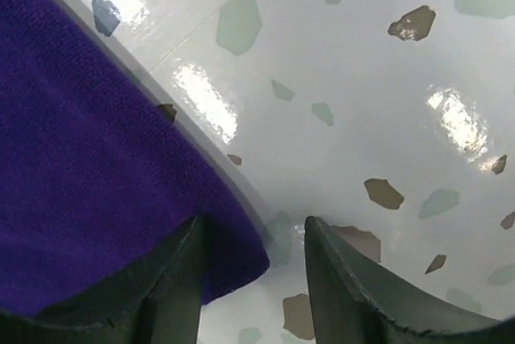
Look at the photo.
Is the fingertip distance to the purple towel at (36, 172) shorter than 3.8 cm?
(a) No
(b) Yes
a
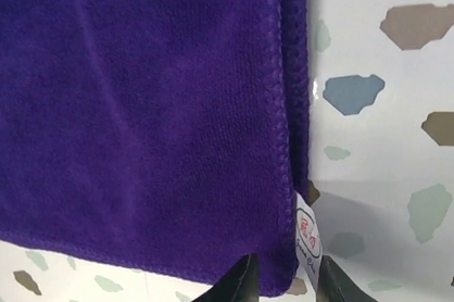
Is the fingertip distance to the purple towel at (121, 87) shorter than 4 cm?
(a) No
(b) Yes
a
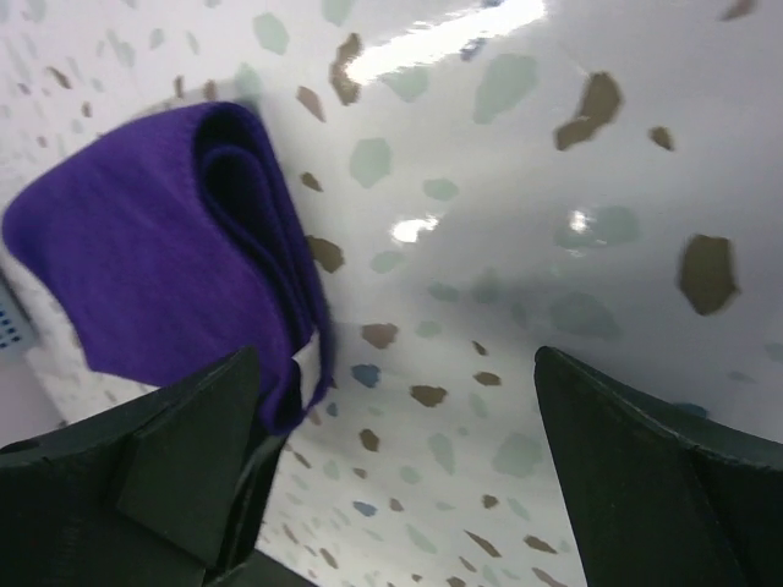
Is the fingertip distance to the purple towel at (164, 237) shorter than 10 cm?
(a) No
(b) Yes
a
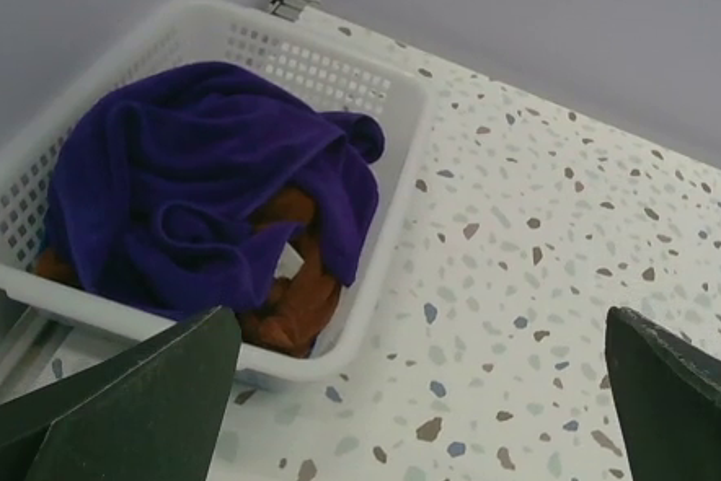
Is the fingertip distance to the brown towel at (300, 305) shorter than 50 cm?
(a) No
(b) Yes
b
